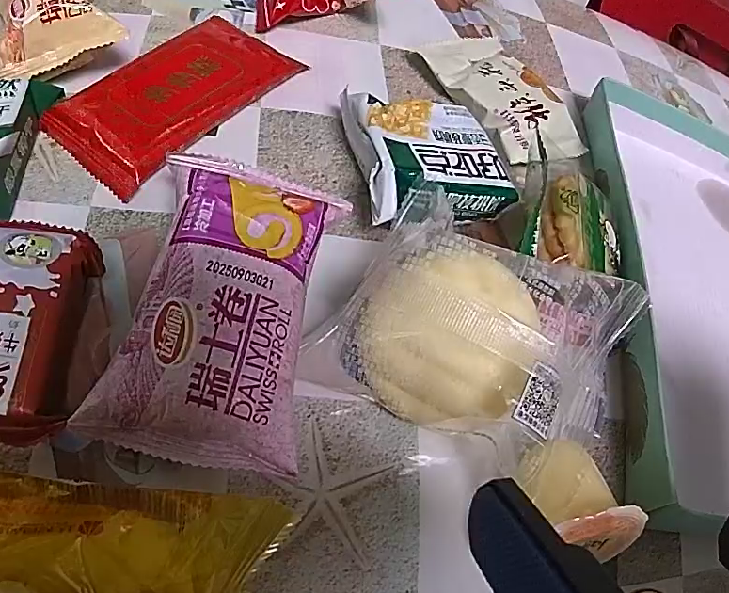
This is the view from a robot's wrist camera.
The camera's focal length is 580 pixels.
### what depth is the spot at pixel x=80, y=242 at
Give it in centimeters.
16.6 cm

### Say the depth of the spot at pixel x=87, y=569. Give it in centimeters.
9.9 cm

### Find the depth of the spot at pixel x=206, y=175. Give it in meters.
0.178 m

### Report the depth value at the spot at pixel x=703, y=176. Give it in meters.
0.321 m

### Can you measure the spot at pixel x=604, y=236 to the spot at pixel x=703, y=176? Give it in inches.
6.3 in

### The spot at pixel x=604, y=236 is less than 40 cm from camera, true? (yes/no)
Yes

